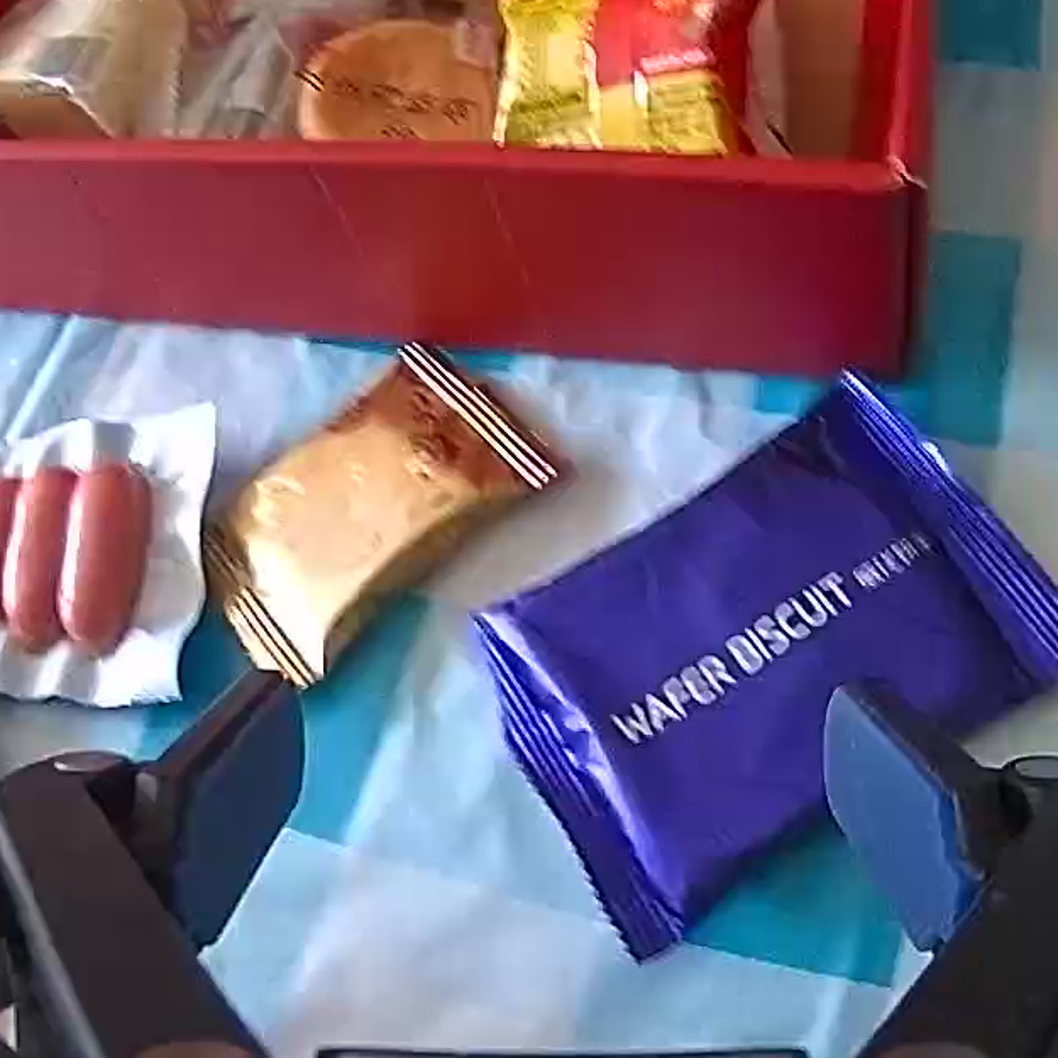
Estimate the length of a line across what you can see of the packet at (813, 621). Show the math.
Physical size ≈ 10.3 cm
Endpoints: (543, 803), (987, 505)
Apparent size = sqrt((987 - 543)^2 + (803 - 505)^2) = 535 px
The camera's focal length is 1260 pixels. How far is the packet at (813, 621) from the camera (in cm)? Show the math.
Depth = focal length * physical size / apparent size = 1260 * 10.3 / 535 = 24.3 cm
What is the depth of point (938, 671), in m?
0.222
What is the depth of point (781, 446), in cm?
25.4
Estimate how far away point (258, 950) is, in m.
0.231
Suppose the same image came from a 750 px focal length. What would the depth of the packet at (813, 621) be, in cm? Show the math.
Depth = focal length * physical size / apparent size = 750 * 10.3 / 535 = 14.4 cm
